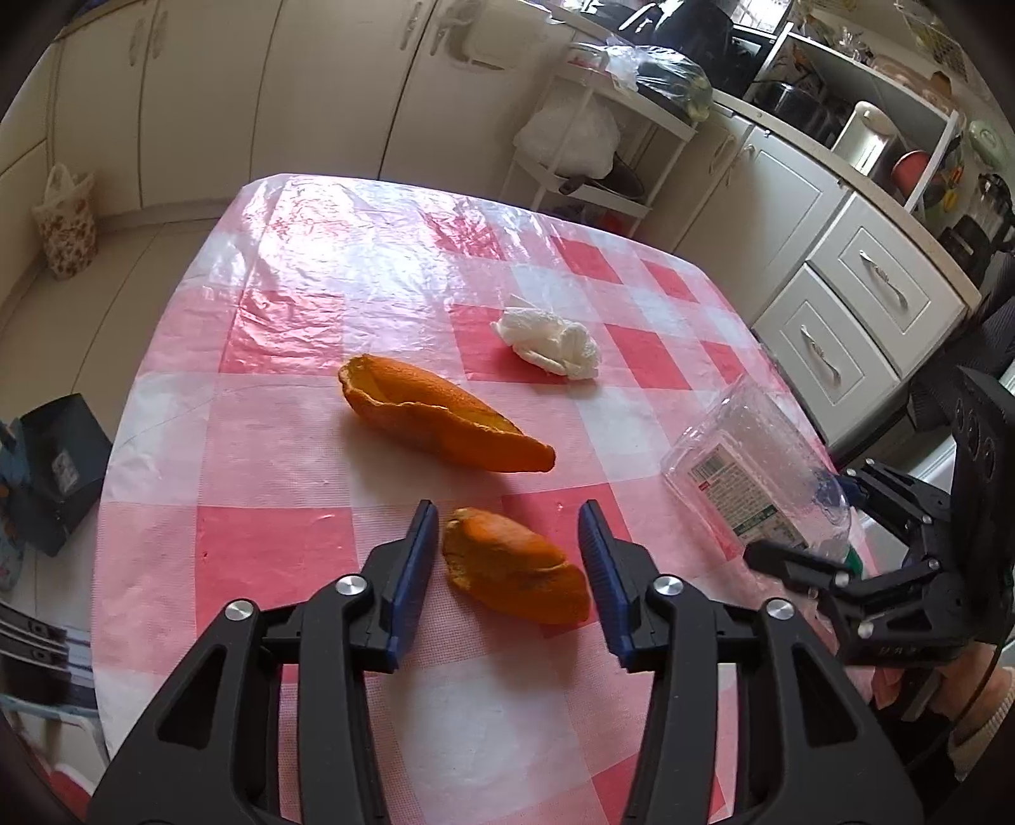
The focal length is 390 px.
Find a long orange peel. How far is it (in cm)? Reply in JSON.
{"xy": [438, 418], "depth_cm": 12.8}
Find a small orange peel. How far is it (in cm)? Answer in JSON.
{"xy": [514, 564], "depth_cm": 10.4}
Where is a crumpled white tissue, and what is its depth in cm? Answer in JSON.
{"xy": [548, 343], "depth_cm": 19.2}
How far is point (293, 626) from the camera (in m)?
0.067
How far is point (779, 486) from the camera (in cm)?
14.0
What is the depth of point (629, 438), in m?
0.193
